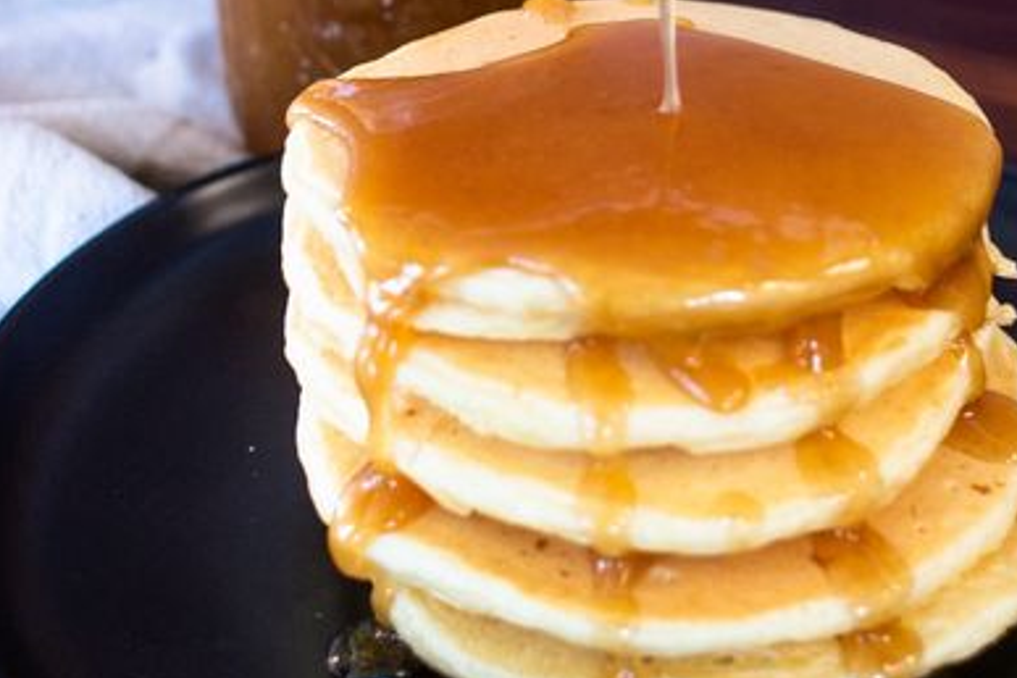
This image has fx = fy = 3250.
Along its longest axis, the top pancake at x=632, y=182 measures 0.104 m.
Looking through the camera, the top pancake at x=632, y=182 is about 0.469 m away.
